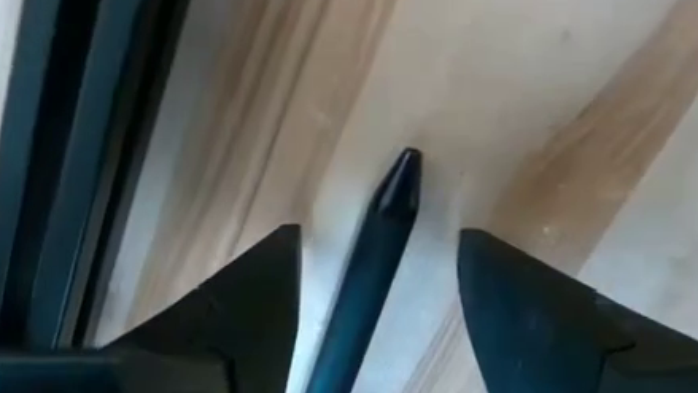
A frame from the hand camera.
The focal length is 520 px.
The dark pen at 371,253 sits 0.004 m from the gripper's fingertips.
